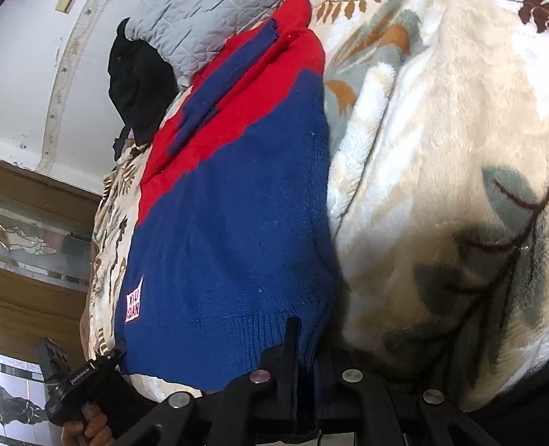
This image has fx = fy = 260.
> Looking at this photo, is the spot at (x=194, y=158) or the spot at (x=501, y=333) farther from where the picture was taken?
The spot at (x=194, y=158)
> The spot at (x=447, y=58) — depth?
8.0 centimeters
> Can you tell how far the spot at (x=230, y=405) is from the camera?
6.1 centimeters
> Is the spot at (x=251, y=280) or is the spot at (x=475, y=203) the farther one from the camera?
The spot at (x=251, y=280)
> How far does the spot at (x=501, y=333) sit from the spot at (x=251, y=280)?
12.1 centimeters
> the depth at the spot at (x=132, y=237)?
40.9 centimeters
